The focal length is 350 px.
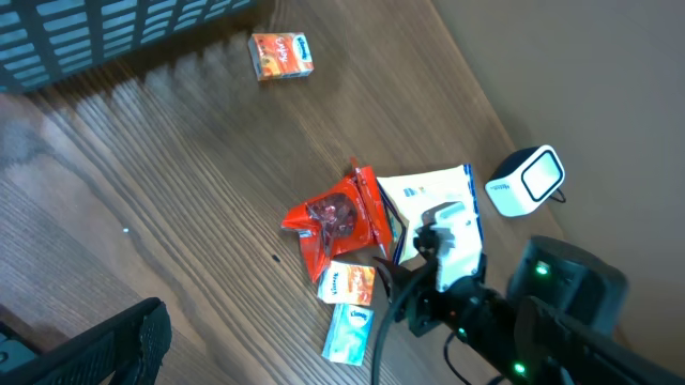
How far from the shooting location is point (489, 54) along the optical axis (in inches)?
25.53

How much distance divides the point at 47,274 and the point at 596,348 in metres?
0.416

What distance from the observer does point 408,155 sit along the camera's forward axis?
1.857 feet

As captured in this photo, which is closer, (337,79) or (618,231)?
(337,79)

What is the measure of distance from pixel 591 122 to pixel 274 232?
1.920 ft

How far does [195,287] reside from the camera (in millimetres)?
385

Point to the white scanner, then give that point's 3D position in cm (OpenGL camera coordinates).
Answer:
[527, 179], at (33.0, 2.6, -61.9)

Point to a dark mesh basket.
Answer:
[107, 31]

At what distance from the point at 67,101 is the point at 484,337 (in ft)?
1.495

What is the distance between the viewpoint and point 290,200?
0.453 m

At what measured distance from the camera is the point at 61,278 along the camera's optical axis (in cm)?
32.6

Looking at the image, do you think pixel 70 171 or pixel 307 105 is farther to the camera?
pixel 307 105

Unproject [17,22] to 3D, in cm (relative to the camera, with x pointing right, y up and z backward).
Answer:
(-19.3, 10.1, -20.5)

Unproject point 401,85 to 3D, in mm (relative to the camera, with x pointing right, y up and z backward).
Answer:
(98, 180, -574)

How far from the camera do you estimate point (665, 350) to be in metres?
0.836

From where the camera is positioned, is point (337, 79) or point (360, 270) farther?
point (337, 79)

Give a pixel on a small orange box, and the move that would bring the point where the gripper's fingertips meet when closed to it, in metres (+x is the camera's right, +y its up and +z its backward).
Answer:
[280,56], offset (-0.077, 0.206, -0.340)

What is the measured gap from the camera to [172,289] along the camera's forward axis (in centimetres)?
37.4

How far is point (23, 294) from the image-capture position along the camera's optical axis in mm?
312

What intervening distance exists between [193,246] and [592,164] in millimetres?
710
